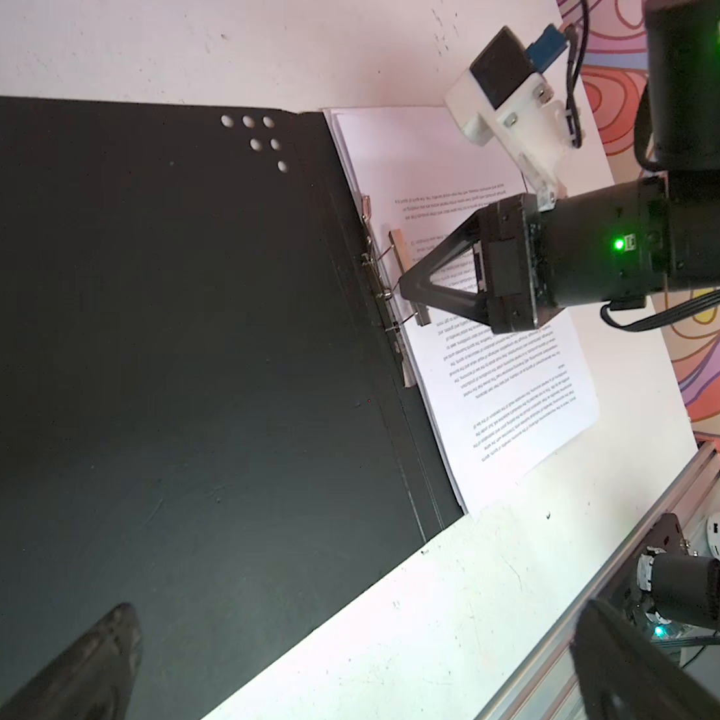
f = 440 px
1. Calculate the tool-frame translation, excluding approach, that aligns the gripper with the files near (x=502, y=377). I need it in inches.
right 5.5, down 3.4
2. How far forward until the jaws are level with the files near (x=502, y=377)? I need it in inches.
11.6
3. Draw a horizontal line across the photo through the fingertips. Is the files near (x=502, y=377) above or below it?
above
